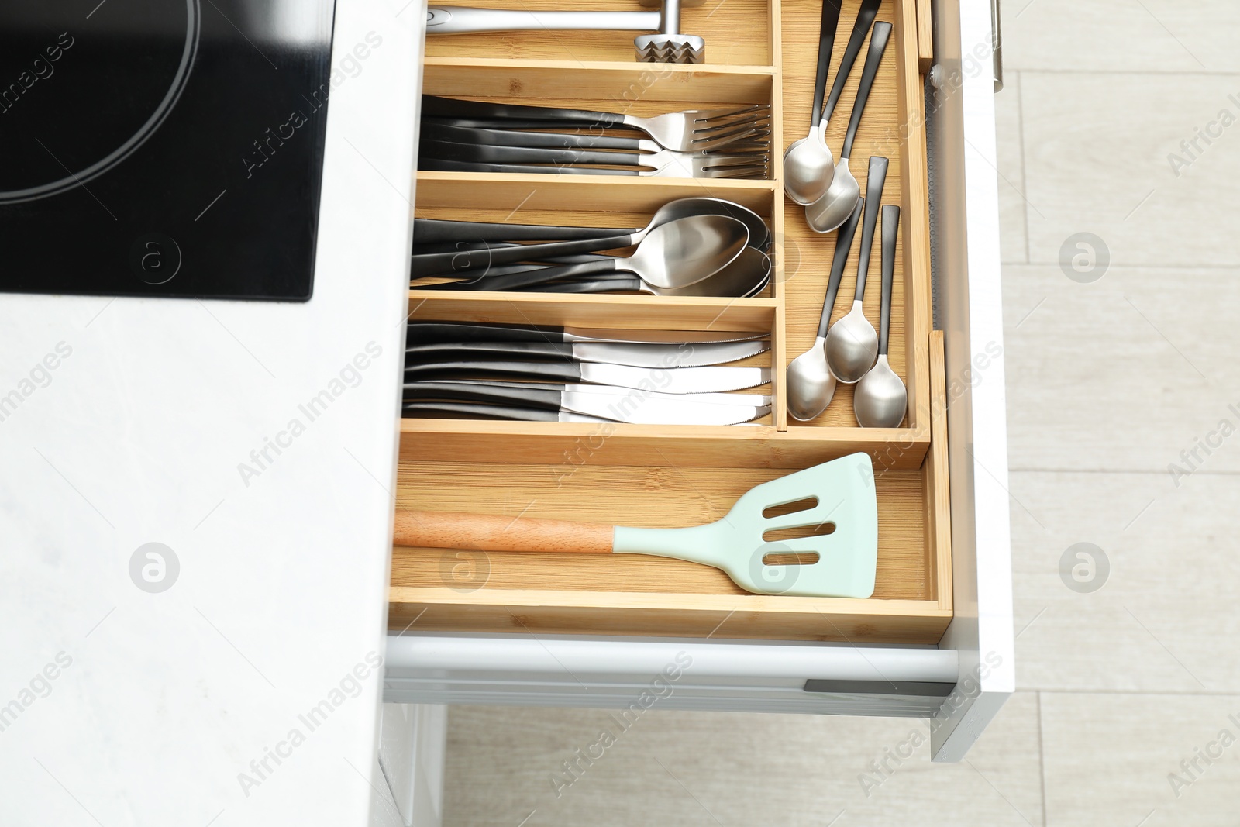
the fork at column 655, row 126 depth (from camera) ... 85 cm
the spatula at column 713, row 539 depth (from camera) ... 79 cm
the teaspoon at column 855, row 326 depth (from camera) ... 81 cm
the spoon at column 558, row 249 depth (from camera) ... 82 cm
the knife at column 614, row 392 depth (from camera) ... 81 cm
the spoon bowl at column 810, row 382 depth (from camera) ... 82 cm
